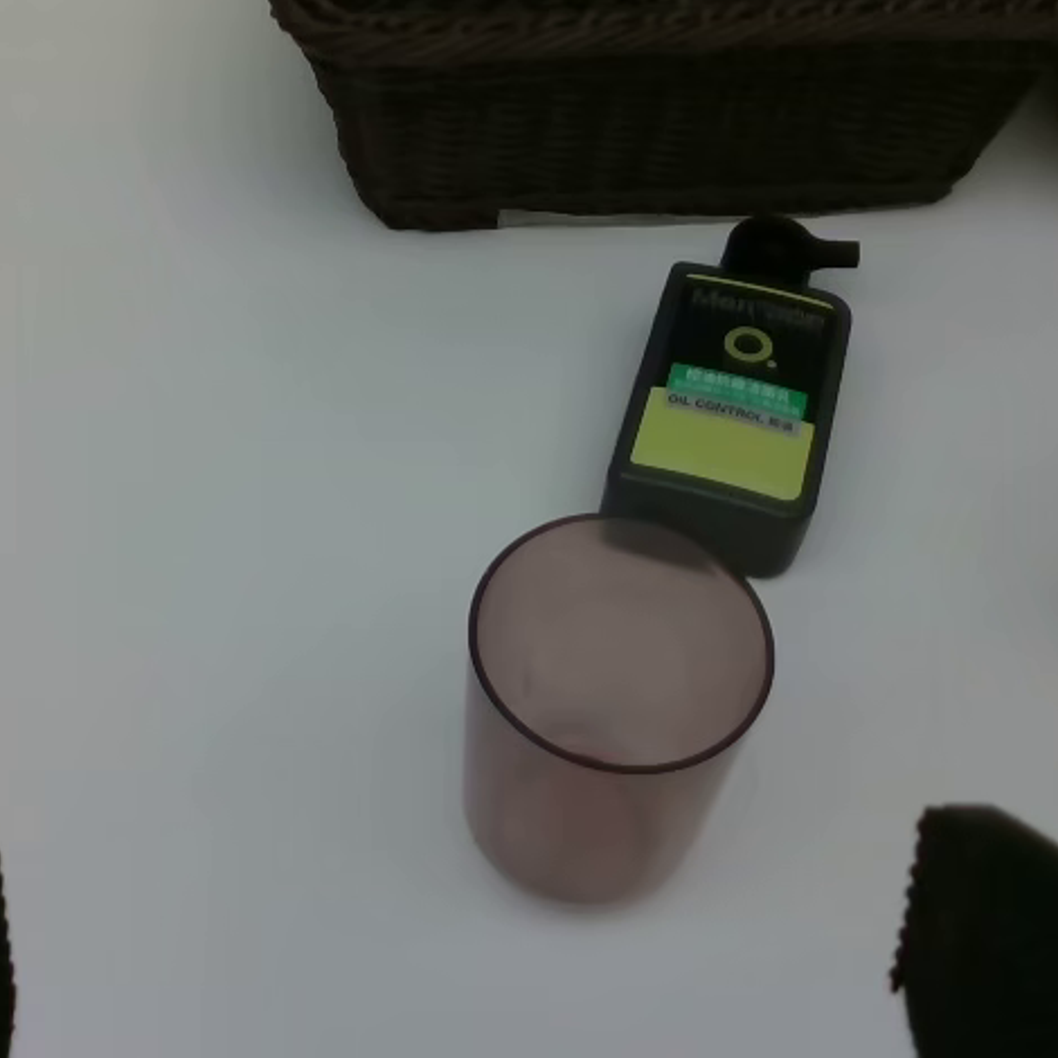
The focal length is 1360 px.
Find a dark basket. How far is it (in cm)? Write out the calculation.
Position in the image: (487, 95)
Edges: (332, 103), (1016, 103)
Apparent size = 1016 - 332 = 684 px
Actual size: about 24.5 cm
Depth = focal length * actual size / apparent size = 1360 * 24.5 / 684 = 48.7 cm
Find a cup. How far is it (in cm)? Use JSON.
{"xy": [622, 651], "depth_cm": 36.2}
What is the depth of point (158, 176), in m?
0.552
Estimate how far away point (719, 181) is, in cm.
52.4
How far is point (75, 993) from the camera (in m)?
0.362
